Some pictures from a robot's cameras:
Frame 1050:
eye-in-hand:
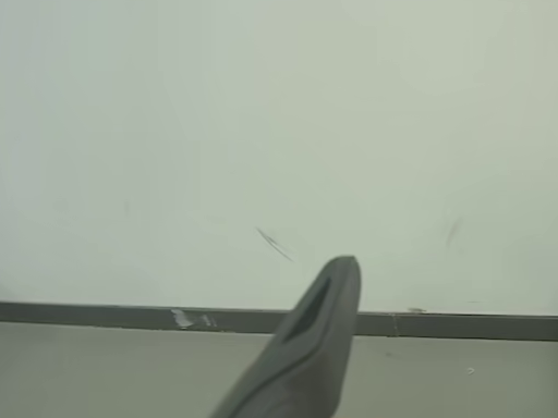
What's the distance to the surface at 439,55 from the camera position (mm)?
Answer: 540mm.
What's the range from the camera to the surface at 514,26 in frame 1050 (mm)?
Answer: 493mm.
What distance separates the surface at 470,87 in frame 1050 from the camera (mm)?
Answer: 543mm.
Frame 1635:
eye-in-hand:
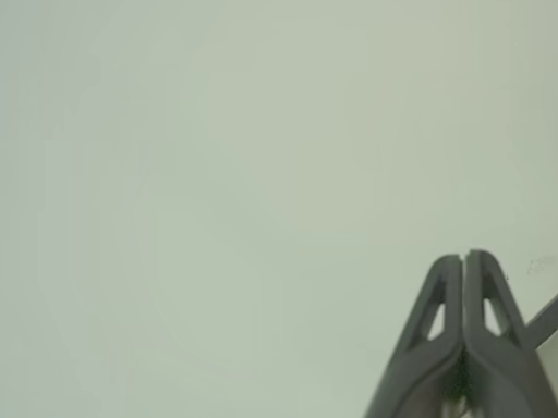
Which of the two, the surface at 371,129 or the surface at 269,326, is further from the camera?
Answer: The surface at 269,326.
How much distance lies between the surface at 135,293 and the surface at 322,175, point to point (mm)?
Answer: 348mm.
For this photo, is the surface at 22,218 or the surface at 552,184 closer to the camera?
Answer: The surface at 552,184.
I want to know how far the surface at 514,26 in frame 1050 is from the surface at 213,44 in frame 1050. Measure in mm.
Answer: 326mm.
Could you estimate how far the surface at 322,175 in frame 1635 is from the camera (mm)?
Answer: 659mm.
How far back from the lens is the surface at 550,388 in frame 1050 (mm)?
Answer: 615mm.
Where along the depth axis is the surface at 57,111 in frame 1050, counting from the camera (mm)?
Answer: 792mm.
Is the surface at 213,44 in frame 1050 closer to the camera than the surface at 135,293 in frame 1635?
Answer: Yes.
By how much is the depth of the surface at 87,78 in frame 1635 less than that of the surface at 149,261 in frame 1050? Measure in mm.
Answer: 259mm.
